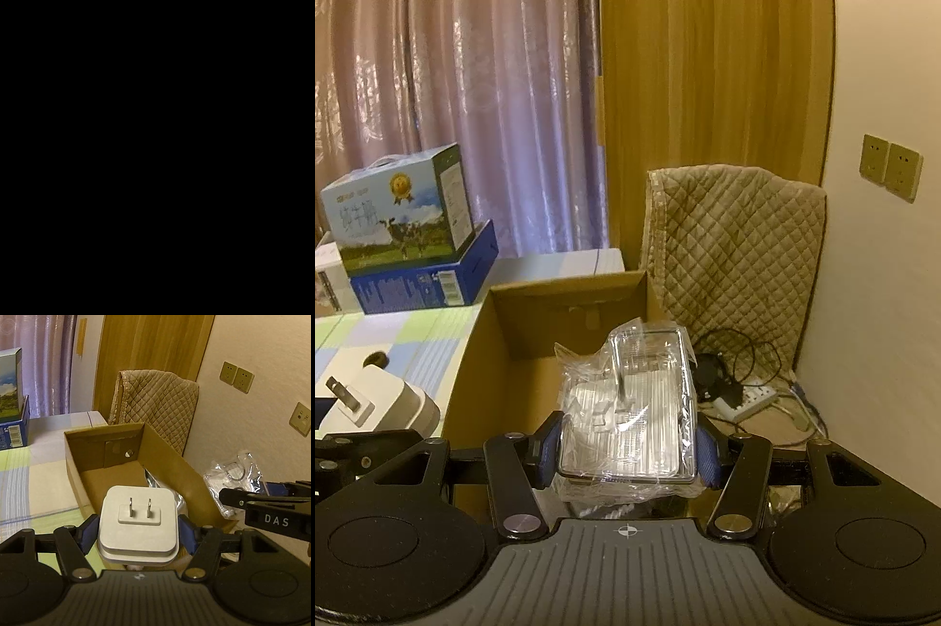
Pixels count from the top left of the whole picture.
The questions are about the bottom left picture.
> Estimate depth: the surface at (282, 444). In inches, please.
approximately 23.0 inches
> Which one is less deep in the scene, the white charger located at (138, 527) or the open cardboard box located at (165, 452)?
the white charger
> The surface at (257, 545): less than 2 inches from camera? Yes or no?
no
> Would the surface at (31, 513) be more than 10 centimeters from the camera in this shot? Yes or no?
yes
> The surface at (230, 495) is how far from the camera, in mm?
approximately 185 millimeters
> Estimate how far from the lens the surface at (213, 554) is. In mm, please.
approximately 73 millimeters
